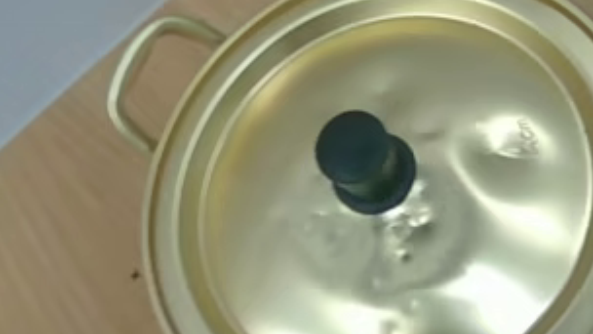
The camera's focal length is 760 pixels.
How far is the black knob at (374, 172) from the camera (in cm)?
23.7
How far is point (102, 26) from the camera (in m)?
0.383
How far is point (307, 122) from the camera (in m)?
0.262
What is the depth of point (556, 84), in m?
0.243
